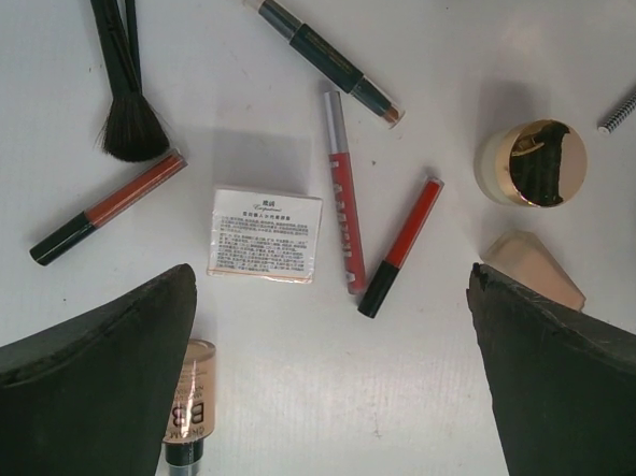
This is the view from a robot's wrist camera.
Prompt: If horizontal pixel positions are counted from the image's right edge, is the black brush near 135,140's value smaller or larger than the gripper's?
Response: larger

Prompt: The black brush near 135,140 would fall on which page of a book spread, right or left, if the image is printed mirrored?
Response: right

